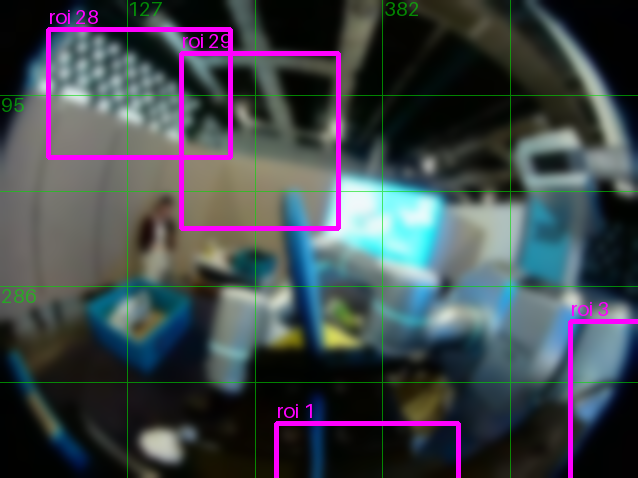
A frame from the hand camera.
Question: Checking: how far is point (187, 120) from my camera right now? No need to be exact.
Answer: approx. 444 cm

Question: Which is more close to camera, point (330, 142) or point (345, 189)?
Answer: point (345, 189)

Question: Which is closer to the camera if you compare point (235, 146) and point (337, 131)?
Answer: point (337, 131)

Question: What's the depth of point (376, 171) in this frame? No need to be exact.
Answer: approx. 543 cm

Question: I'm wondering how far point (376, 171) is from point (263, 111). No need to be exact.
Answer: approx. 390 cm

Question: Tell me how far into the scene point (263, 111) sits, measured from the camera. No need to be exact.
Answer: approx. 541 cm

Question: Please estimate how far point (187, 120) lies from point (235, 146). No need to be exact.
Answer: approx. 214 cm

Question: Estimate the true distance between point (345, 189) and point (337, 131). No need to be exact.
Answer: approx. 437 cm

